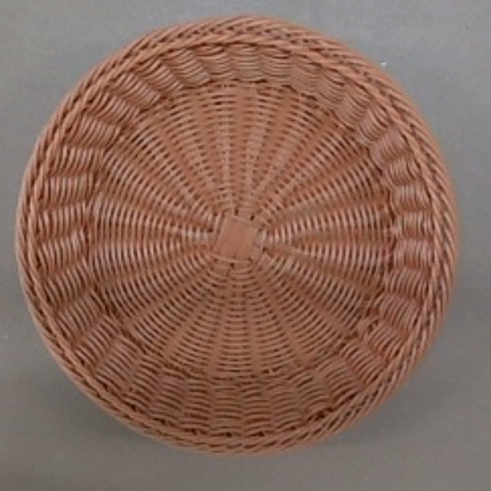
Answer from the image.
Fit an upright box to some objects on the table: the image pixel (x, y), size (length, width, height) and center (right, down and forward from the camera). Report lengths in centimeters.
- brown wicker basket: [237, 235], [28.6, 28.3, 5.7], [-0.6, -0.1, 54.8] cm

